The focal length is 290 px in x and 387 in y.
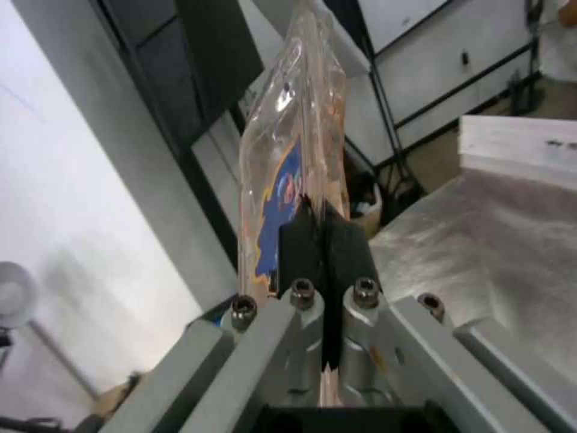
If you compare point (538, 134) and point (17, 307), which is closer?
point (538, 134)

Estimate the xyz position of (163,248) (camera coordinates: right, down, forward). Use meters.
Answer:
(-0.340, 0.066, 0.783)

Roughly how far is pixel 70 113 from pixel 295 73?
719 mm

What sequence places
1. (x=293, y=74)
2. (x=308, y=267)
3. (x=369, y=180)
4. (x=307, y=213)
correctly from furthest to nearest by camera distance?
(x=369, y=180)
(x=293, y=74)
(x=307, y=213)
(x=308, y=267)

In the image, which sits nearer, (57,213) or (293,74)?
(293,74)

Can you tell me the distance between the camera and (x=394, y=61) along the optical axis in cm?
283.3

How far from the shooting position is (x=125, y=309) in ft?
2.908

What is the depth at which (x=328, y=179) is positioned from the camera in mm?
137

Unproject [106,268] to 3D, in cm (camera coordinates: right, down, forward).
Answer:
(-52.7, 11.5, 83.2)

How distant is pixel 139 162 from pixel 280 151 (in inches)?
29.34

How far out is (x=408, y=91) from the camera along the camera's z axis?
2.921 m

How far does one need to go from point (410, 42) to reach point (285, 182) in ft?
10.210

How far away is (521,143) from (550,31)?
1984mm

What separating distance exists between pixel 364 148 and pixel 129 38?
8.915ft

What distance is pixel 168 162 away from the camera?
0.884 meters

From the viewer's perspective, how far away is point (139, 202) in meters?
0.747

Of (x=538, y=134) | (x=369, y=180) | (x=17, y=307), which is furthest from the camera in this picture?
(x=369, y=180)

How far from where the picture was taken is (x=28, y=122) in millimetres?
677

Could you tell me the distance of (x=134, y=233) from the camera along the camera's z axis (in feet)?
2.530

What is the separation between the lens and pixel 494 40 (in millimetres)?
2711

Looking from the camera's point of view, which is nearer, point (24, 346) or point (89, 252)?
point (89, 252)

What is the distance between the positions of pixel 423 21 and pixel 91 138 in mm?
2671

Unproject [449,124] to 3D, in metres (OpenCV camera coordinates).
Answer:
(1.622, -0.687, 2.949)
